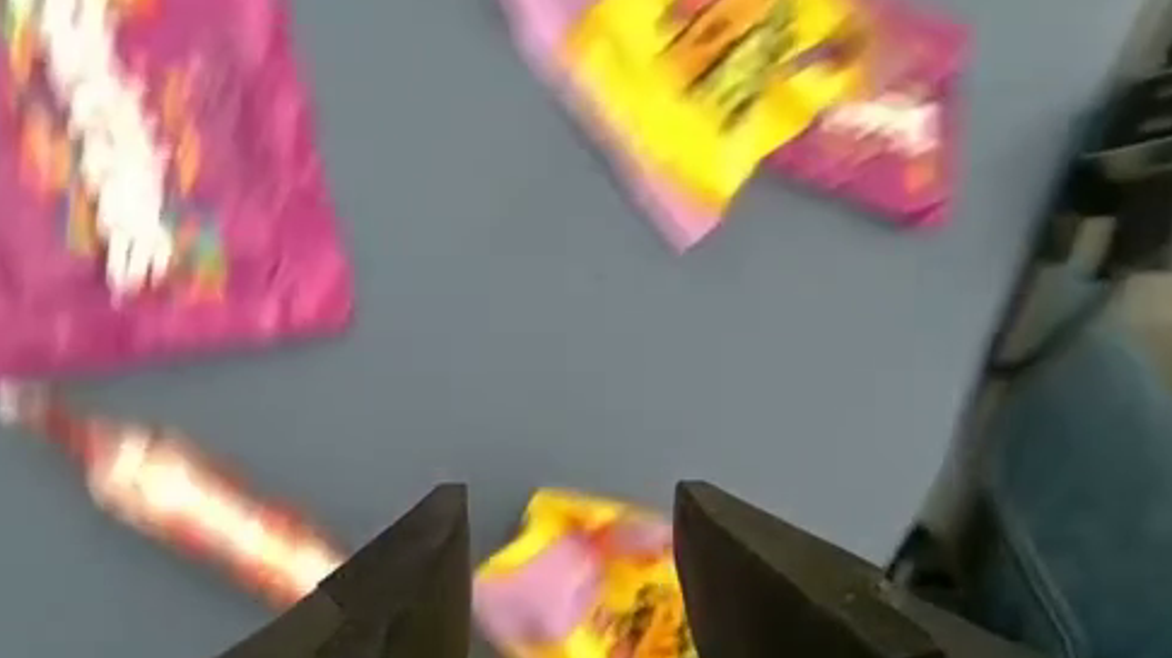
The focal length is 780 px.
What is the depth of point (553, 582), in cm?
15.4
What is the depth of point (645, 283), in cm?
19.3
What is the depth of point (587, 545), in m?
0.158
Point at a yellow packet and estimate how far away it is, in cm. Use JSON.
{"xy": [606, 642], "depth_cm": 15.7}
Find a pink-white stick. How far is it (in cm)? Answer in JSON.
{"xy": [189, 502], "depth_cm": 13.8}
